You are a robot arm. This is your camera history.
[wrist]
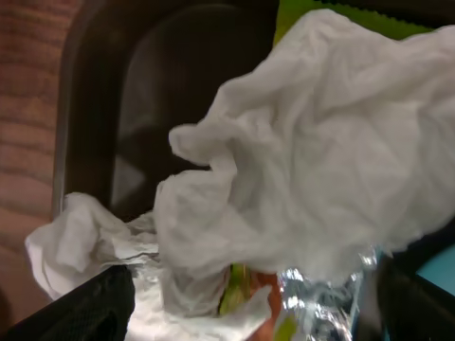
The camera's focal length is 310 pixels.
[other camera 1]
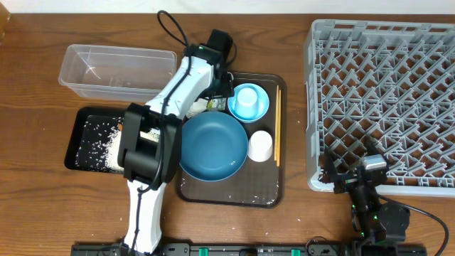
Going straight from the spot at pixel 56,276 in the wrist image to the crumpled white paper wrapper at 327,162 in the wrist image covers 8.5 centimeters.
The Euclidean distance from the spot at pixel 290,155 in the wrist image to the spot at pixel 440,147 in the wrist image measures 4.1 centimeters.
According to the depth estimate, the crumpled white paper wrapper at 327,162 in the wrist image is 8.2 centimeters from the camera.
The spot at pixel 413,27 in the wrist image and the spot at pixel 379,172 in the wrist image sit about 6.0 centimeters from each other.
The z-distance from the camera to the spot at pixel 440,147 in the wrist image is 7.9 centimeters.
